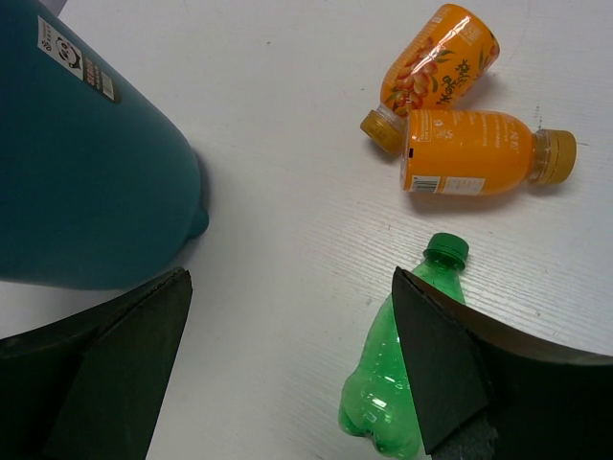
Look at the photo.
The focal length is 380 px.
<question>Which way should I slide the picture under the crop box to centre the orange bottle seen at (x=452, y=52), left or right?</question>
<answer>left</answer>
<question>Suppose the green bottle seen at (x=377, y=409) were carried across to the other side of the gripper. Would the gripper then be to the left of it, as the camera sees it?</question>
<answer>no</answer>
